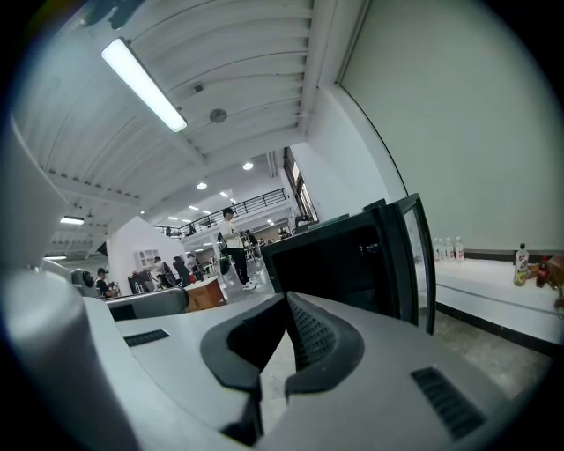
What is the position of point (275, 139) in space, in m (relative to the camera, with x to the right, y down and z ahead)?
(-0.167, -1.798, 2.462)

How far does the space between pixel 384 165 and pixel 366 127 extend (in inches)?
19.72

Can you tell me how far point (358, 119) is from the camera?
1156 millimetres

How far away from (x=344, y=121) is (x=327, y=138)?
53.3cm

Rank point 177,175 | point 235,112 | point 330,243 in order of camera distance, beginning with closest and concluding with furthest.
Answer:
point 330,243 < point 235,112 < point 177,175

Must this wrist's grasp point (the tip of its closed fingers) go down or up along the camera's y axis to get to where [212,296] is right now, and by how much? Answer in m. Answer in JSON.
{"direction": "down", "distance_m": 1.099}

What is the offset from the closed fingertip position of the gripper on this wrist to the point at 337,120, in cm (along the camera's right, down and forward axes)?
(70.7, -142.7, 127.3)

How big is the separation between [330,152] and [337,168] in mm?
290

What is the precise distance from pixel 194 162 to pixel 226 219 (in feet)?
4.268

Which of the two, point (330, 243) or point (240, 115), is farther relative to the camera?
point (240, 115)

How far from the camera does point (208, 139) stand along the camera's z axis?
194.2 cm

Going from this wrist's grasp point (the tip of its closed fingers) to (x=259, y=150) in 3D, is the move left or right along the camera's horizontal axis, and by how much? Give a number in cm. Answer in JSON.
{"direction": "left", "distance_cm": 47.8}

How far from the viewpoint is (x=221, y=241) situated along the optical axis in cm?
252.0

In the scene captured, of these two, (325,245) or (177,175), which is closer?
(325,245)

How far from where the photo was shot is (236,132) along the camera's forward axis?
6.832ft

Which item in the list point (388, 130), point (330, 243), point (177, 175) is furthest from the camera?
point (177, 175)

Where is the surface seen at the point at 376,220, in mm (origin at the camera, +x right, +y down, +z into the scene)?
(247, -16, 312)

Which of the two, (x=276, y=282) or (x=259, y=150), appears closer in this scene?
(x=276, y=282)

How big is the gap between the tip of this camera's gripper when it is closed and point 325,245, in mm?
361

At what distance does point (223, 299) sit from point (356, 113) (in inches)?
136.11

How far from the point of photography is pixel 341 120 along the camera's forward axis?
1.322 metres

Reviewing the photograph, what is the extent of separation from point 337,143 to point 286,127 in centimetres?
141.8

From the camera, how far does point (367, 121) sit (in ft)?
3.724

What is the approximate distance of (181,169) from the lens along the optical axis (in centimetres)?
221.6

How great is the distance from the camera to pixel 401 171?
3.323 feet

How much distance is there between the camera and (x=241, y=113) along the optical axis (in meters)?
1.721

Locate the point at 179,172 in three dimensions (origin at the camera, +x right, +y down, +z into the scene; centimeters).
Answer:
(-218.6, -114.8, 227.2)
